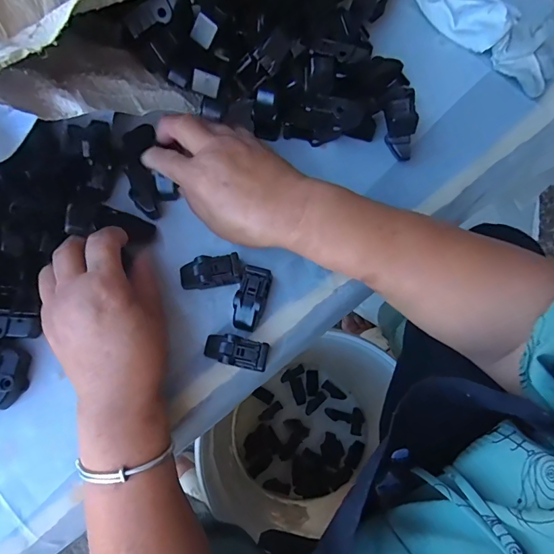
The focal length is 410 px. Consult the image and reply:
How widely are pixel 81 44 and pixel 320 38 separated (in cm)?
18.4

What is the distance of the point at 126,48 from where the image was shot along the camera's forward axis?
0.316m

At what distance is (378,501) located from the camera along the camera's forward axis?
311mm

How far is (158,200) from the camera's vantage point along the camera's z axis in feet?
1.148

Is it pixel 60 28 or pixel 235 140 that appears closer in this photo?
pixel 60 28

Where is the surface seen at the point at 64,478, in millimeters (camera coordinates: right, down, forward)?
(-157, 148, 290)

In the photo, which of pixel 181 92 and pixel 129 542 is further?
pixel 181 92

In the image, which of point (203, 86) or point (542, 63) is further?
point (542, 63)

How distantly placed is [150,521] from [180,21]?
34.7 centimetres

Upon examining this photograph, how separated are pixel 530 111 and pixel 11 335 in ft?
1.582

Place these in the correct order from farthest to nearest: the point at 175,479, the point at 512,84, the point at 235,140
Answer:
1. the point at 512,84
2. the point at 235,140
3. the point at 175,479

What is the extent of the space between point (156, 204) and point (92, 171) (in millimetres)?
58

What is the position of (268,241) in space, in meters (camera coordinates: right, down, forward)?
(-0.006, -0.026, 0.304)

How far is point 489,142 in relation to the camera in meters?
0.377

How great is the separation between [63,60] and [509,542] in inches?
15.74

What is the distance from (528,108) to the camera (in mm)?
388

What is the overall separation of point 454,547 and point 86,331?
254mm

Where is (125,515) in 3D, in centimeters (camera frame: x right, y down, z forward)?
(-9.3, 14.6, 24.0)

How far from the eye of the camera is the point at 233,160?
0.301 m

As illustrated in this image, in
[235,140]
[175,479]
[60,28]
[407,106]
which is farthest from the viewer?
[407,106]

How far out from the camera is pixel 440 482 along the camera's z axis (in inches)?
10.19

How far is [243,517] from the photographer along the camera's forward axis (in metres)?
0.534

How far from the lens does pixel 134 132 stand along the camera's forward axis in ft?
1.179
